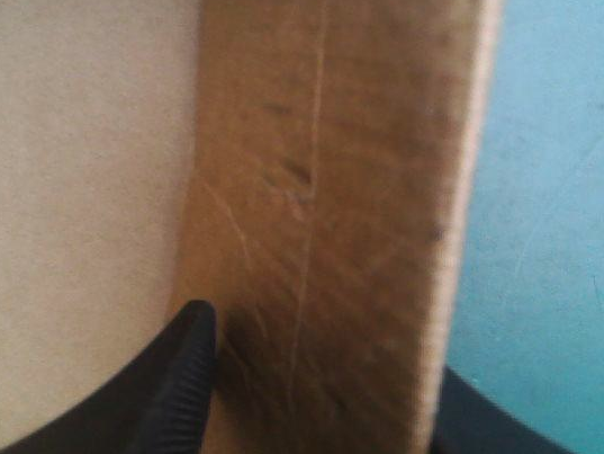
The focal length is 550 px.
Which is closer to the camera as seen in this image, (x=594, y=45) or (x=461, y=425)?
(x=461, y=425)

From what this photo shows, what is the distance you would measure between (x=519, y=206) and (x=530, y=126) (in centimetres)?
2.5

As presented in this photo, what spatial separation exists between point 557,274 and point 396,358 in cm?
12.8

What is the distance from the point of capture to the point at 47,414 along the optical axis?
7.50 inches

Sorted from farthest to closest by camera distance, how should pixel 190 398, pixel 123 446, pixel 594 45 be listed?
pixel 594 45 → pixel 190 398 → pixel 123 446

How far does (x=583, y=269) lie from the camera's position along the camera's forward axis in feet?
0.60

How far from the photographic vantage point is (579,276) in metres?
0.18

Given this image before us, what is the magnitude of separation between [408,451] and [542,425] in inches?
5.69

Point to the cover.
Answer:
(371, 177)

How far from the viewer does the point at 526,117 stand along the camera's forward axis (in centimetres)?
17.2

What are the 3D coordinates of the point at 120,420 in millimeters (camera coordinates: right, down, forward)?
(-24, 26, 75)

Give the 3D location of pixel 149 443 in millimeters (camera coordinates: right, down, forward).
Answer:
(-19, 27, 71)

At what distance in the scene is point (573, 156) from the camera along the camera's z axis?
17.5cm

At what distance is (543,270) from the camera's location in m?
0.18

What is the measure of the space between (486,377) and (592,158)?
79 millimetres

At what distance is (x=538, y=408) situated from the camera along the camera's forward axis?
19.7cm

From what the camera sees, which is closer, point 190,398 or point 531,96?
point 190,398

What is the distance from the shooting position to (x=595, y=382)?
7.63 inches
